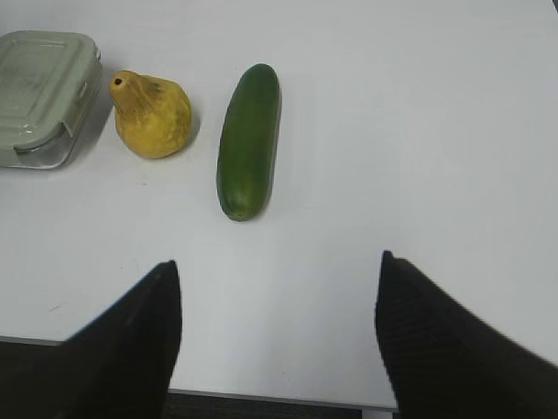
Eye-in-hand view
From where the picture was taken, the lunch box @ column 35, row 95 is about 38cm away.
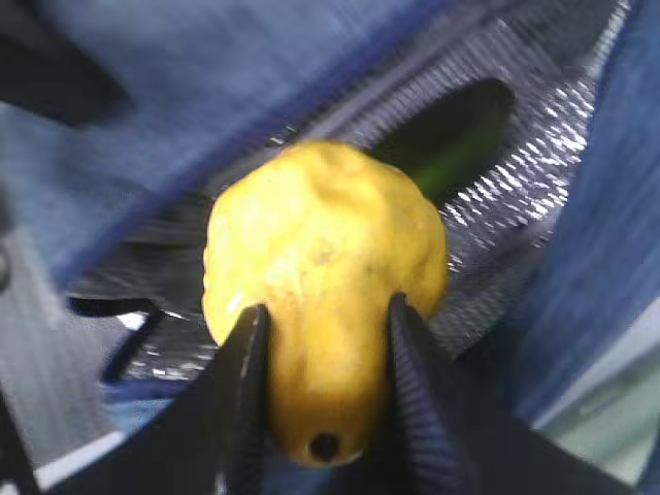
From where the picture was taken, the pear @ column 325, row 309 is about 10cm away.
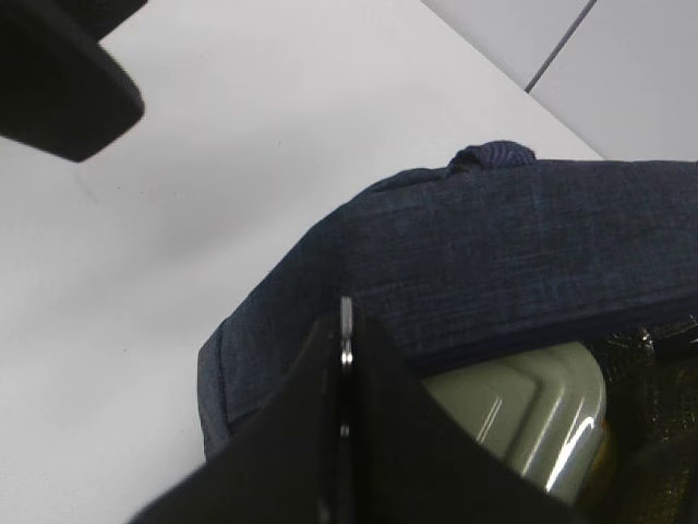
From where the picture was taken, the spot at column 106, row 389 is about 27cm away.
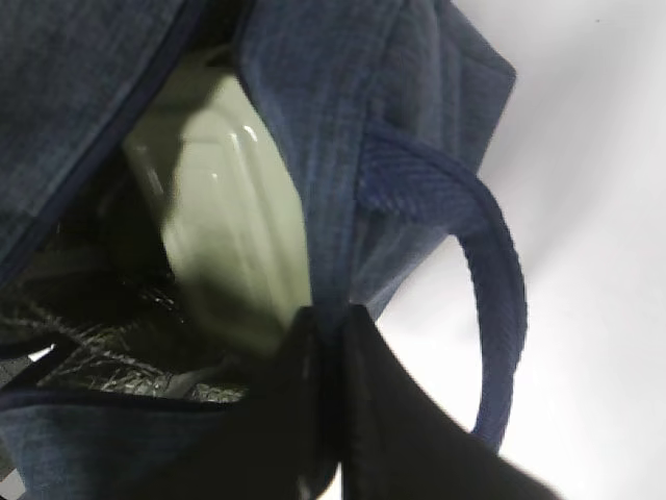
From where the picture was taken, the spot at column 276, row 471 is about 6cm away.
